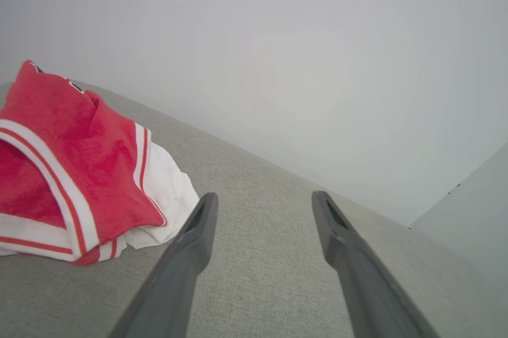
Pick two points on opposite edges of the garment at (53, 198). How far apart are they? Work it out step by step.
Real size ≈ 14.0 cm
Edges: (16, 252), (114, 111)
Size in pixels = √((114 - 16)² + (252 - 111)²) = 172 px
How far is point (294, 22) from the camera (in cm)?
47.5
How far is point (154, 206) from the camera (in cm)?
22.2
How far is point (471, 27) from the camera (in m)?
0.485
